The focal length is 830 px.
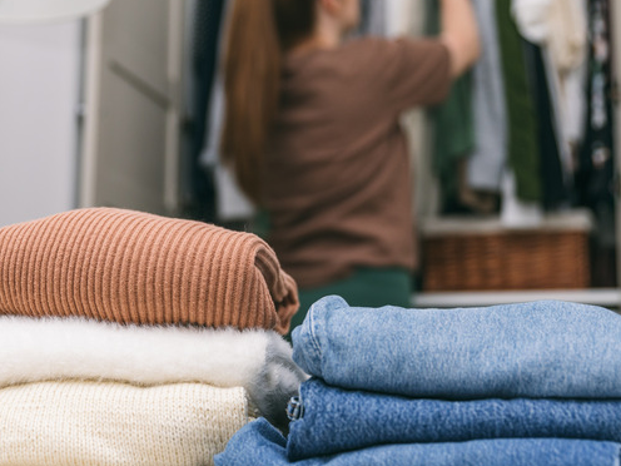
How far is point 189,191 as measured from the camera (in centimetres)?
213

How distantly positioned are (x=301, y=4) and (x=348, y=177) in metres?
0.42

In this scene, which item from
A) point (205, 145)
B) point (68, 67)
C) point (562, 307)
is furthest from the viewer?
point (205, 145)

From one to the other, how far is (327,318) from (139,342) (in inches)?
6.1

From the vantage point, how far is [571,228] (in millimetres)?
1948

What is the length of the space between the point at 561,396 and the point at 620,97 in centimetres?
163

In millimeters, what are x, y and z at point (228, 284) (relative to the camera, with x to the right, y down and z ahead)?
(-60, 38, 607)

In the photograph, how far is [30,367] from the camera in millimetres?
631

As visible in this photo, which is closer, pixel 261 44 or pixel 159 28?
pixel 261 44

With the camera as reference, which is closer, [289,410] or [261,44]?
[289,410]

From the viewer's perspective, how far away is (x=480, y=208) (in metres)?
1.98

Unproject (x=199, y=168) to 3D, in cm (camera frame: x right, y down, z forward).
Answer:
(-28, -16, 210)

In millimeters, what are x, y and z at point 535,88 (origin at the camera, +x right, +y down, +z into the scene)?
(527, -339, 1930)

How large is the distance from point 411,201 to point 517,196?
257 millimetres

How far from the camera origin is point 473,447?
49 centimetres

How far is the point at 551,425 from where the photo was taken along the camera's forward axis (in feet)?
1.61

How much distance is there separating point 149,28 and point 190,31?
0.54 ft

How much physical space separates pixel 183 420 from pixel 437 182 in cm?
156

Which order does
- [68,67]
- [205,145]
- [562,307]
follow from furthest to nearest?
[205,145], [68,67], [562,307]

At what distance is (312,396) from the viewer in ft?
1.77

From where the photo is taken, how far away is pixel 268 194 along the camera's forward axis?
1812 mm

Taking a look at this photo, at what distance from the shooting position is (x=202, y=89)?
82.0 inches
